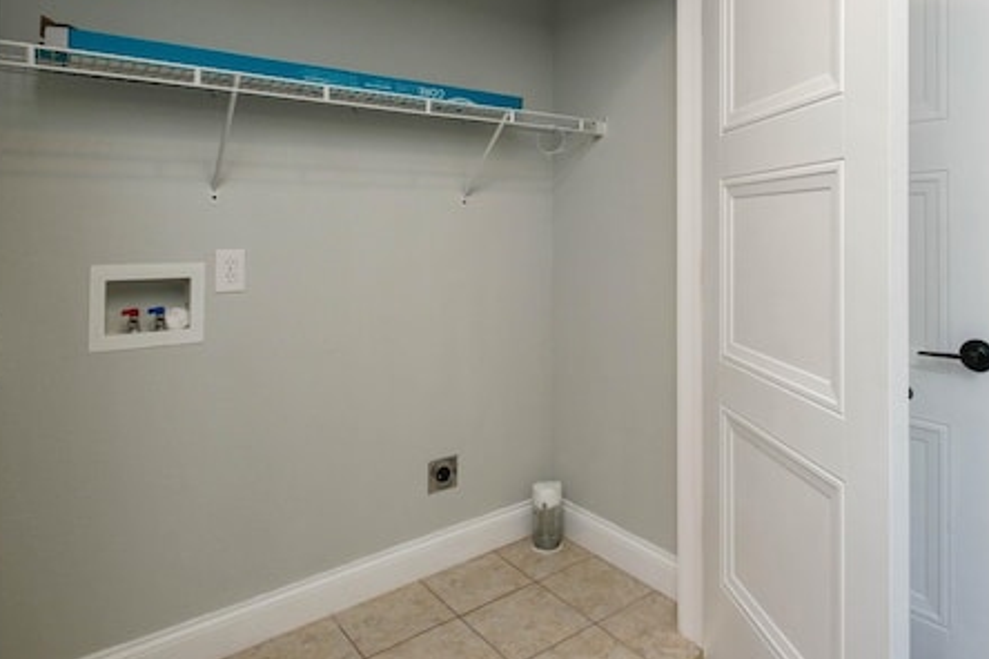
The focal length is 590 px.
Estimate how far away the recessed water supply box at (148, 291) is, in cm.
160.7
